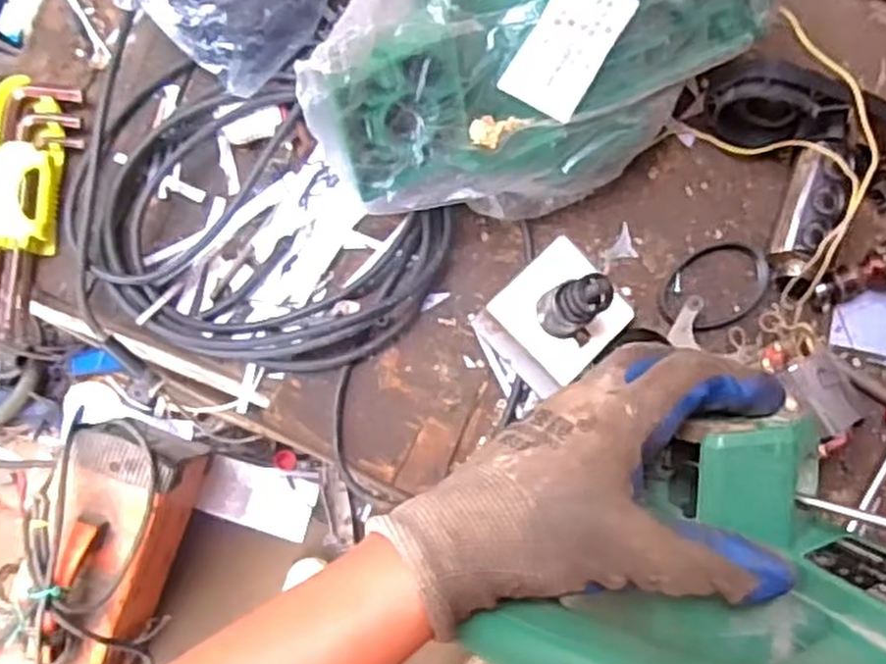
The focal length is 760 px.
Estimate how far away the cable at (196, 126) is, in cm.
50.9
